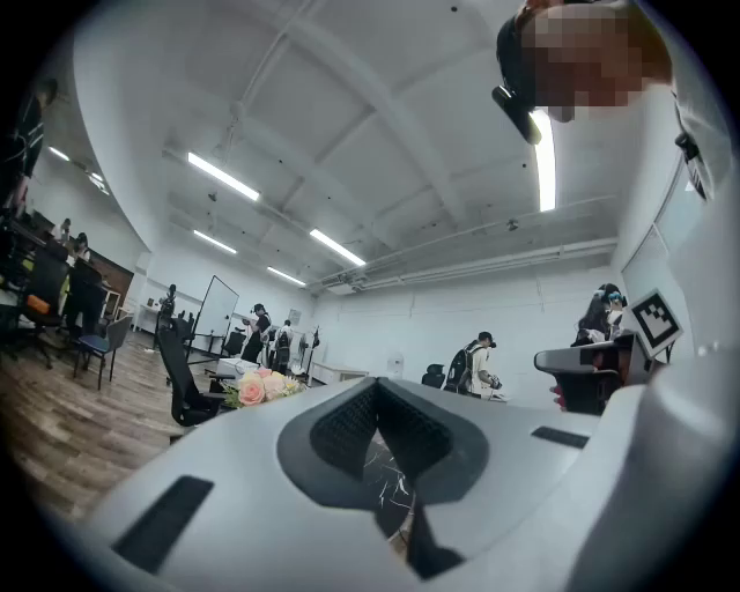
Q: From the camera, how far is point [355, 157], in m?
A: About 2.2 meters
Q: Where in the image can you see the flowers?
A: [260, 389]
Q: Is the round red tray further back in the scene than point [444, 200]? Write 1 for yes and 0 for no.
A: I don't see the round red tray anywhere in the frame.
